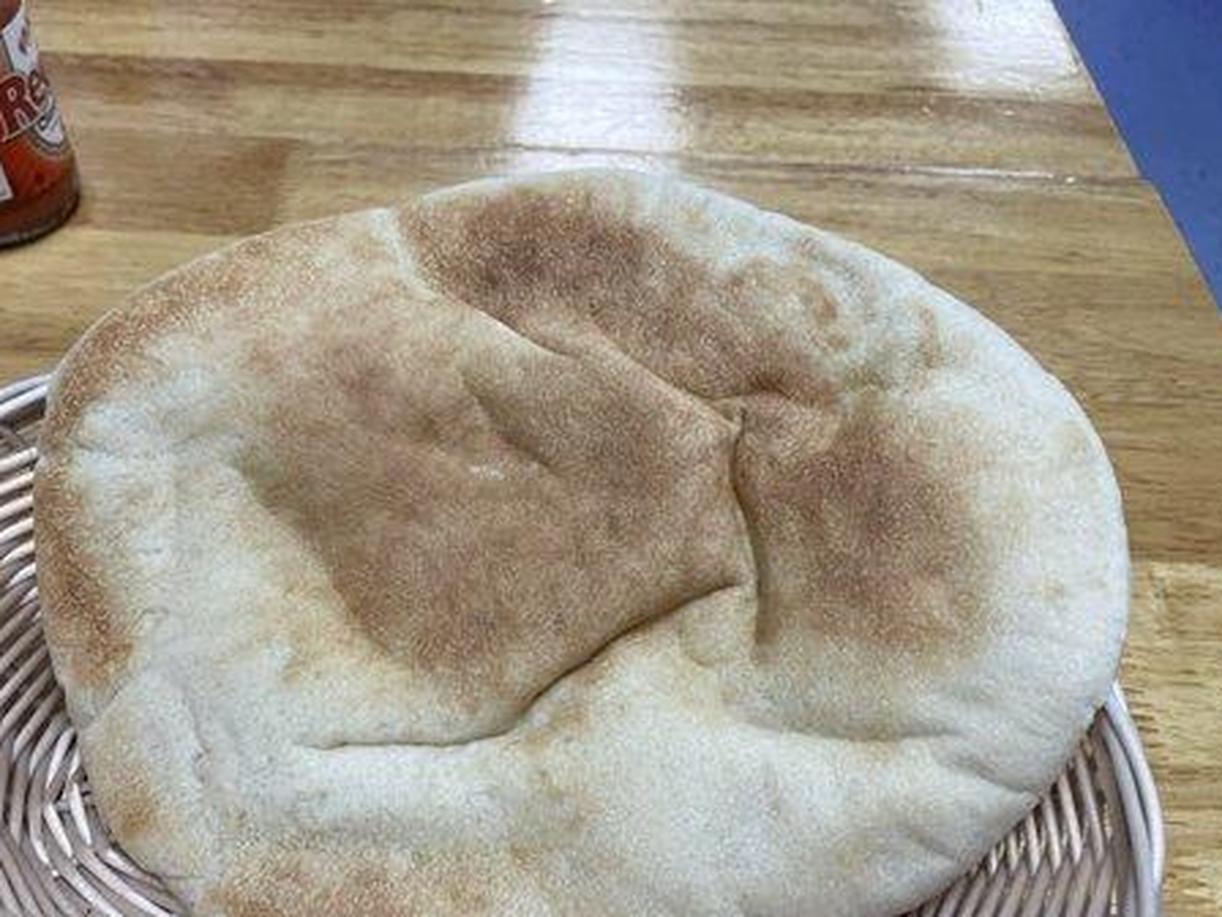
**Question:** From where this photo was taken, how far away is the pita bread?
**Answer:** 44.8 cm.

